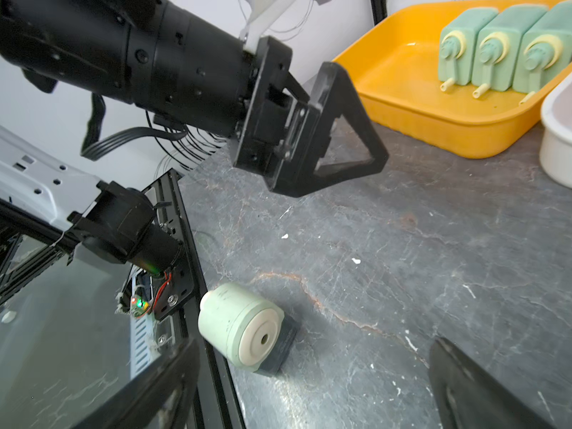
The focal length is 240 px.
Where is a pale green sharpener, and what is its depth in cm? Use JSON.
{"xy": [457, 40], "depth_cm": 34.5}
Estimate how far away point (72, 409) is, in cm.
32.1
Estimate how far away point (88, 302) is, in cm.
44.0
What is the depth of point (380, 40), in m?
0.501
